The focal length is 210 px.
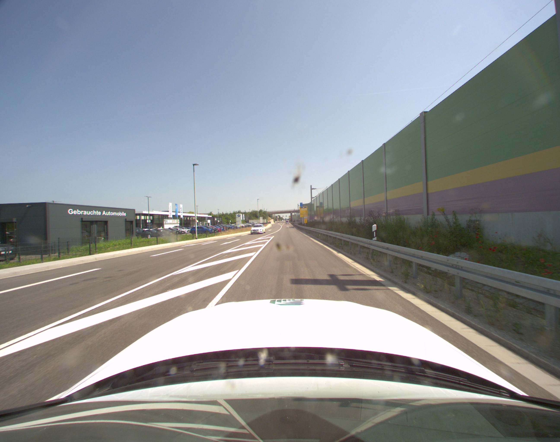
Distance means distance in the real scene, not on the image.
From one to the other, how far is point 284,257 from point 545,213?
755 centimetres

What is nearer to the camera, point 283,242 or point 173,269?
point 173,269

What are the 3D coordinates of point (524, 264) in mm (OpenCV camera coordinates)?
(5223, 970, 4558)

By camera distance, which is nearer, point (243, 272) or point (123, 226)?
point (243, 272)

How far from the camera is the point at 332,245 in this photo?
41.3 ft

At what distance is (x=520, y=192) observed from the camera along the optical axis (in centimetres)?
570

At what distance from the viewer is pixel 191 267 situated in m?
7.33

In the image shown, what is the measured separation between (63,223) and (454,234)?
88.4 ft

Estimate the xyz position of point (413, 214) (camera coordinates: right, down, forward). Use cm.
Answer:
(645, -27, 1040)

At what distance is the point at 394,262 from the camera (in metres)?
7.10

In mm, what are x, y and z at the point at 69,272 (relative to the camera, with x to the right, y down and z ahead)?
(-8035, 1957, 7849)

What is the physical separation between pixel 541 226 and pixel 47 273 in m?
15.7

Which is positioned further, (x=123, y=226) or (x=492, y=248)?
(x=123, y=226)

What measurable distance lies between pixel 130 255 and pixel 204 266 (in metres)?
7.82

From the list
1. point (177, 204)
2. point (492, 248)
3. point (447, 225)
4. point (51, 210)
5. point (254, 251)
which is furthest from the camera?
point (177, 204)

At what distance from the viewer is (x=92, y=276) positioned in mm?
6889

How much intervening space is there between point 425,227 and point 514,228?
2402mm

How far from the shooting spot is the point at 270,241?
16.6 m

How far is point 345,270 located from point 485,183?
533 cm

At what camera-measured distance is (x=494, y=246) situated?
5.58 meters

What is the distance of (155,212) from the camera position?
219ft

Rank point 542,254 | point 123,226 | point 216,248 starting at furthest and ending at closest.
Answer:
point 123,226, point 216,248, point 542,254

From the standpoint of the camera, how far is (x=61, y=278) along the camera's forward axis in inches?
268
